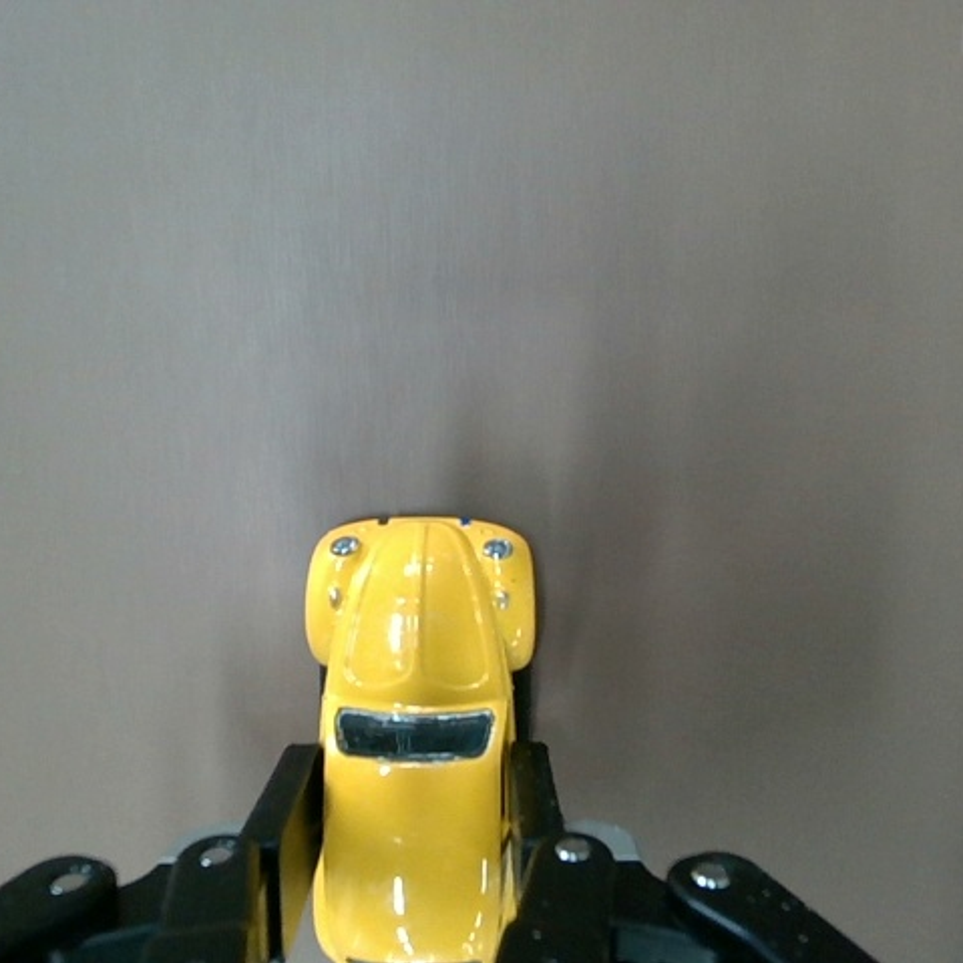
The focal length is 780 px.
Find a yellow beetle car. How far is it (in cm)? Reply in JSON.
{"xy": [413, 754], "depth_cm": 14.6}
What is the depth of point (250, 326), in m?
0.168
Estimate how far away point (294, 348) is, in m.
0.169
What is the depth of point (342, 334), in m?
0.168
